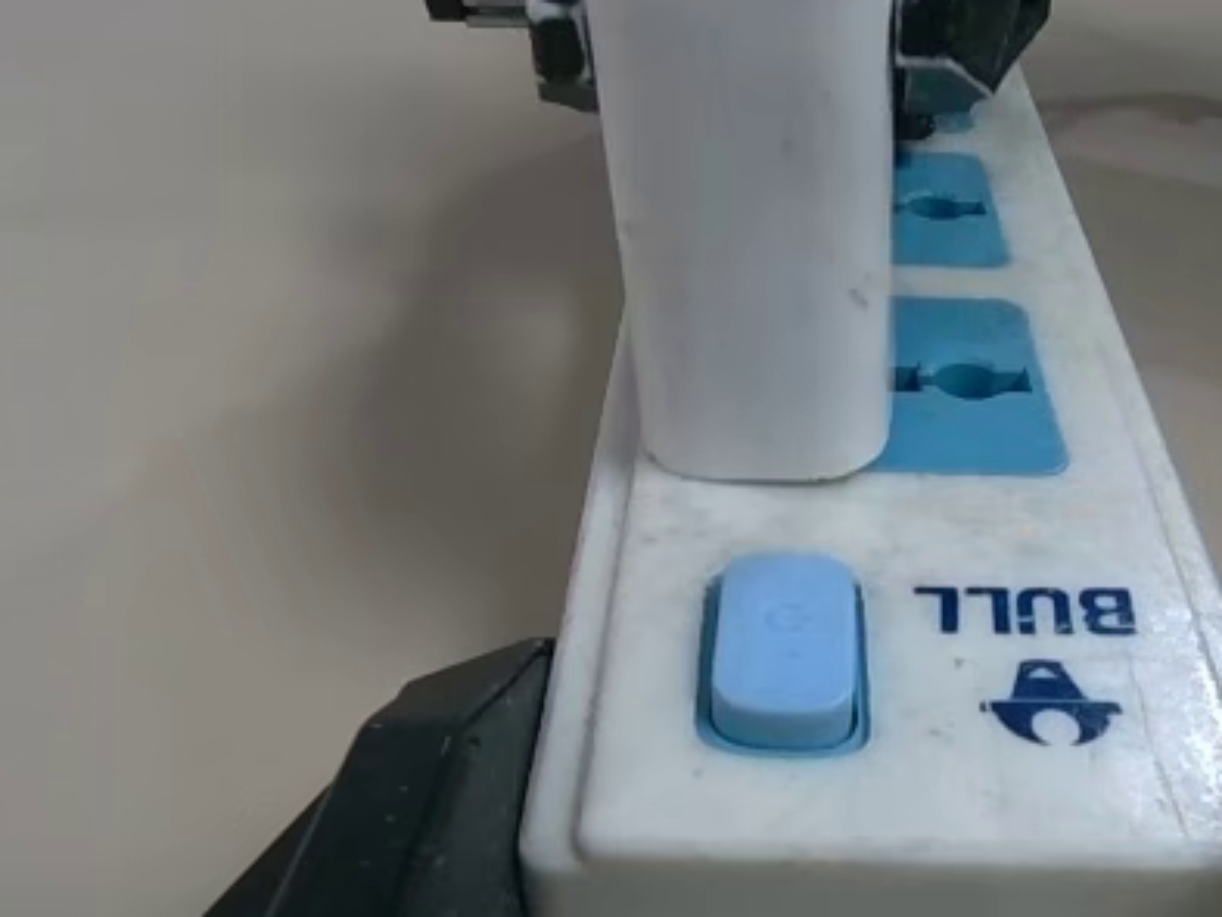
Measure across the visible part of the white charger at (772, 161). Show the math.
Physical size ~ 2.1 cm
Endpoints: (607, 161), (893, 161)
Apparent size = 893 - 607 = 286 px
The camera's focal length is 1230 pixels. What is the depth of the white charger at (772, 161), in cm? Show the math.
Depth = focal length * physical size / apparent size = 1230 * 2.1 / 286 = 9.0 cm
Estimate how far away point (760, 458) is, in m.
0.112
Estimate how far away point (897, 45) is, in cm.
10.2
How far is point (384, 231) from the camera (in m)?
0.206
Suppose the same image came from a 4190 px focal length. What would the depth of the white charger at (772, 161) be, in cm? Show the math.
Depth = focal length * physical size / apparent size = 4190 * 2.1 / 286 = 30.8 cm
